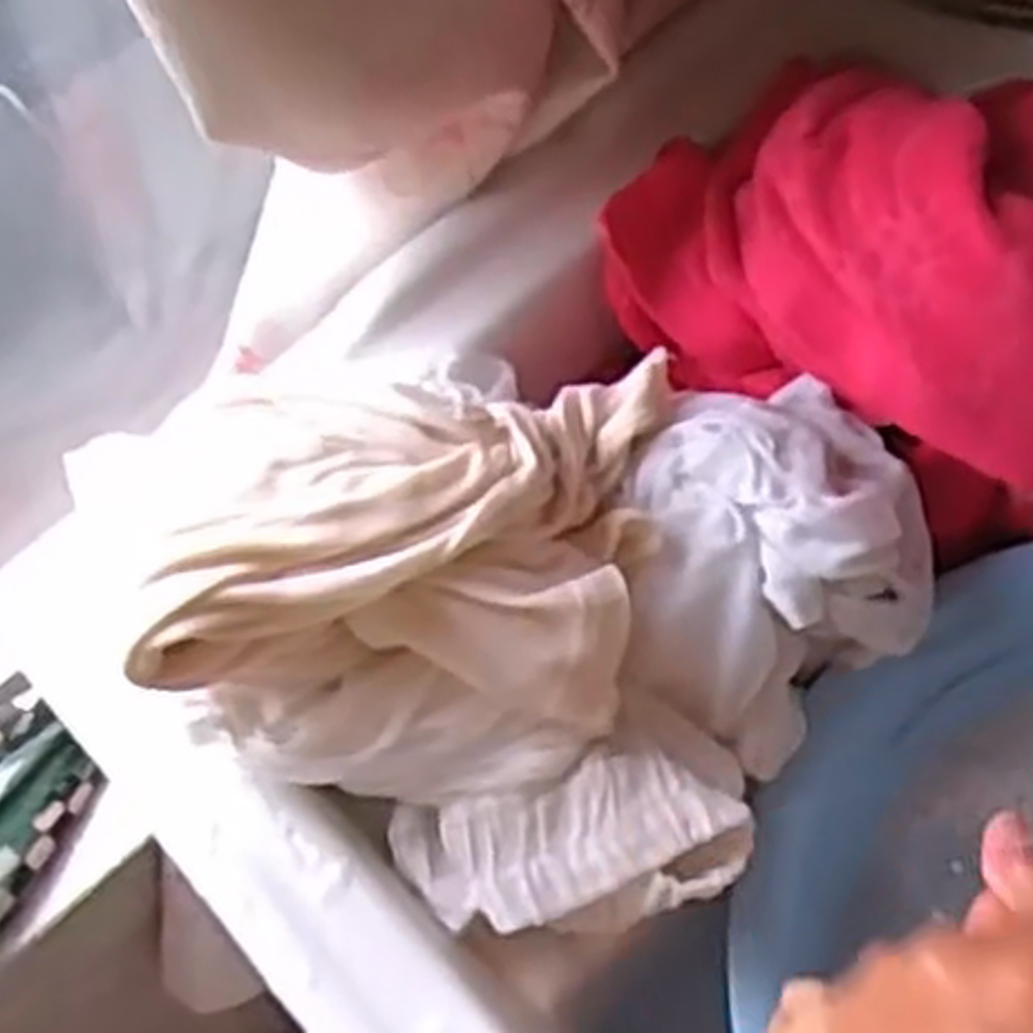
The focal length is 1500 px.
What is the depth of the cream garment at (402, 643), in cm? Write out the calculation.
Opposite edges: (133, 463), (735, 876)
Real size ≈ 24.7 cm
Size in pixels = √((735 − 133)² + (876 − 463)²) = 730 px
Distance from the camera = focal length × real size ÷ size in pixels = 1500 × 24.7 ÷ 730 = 50.8 cm
